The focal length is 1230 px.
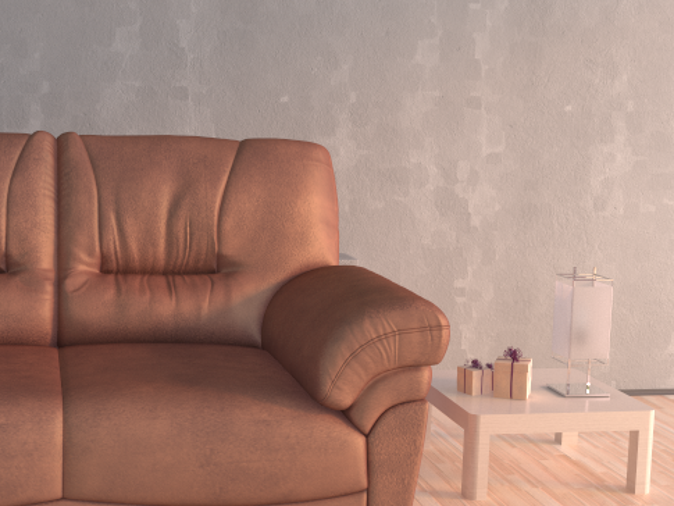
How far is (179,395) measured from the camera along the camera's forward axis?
101 inches

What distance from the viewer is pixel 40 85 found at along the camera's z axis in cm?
404

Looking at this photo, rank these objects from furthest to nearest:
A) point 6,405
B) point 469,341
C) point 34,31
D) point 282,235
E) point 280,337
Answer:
point 469,341 > point 34,31 > point 282,235 > point 280,337 > point 6,405

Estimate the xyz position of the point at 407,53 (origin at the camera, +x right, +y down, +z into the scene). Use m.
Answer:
(0.25, -0.70, 4.33)

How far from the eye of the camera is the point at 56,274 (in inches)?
122

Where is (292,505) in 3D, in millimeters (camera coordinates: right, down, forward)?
(-94, 532, 2602)

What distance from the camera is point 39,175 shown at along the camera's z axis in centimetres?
313

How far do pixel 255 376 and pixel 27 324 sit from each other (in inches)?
24.6

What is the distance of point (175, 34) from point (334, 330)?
1846 mm

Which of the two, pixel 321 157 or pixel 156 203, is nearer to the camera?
pixel 156 203

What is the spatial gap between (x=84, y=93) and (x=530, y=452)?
1859 mm

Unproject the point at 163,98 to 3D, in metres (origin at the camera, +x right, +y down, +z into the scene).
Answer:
(-0.59, -0.52, 4.14)

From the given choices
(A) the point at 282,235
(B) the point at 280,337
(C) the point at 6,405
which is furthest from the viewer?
(A) the point at 282,235

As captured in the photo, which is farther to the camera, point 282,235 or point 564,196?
point 564,196

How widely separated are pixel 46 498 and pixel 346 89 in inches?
86.7

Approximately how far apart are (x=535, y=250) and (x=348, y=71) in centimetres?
96

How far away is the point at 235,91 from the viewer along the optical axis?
165 inches

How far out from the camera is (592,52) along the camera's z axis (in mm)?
4493

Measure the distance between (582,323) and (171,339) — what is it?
1.22 metres

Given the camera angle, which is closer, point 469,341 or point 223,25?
point 223,25

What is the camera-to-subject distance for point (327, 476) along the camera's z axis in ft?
8.47

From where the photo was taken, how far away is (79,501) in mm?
2498

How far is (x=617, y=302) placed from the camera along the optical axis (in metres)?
4.65
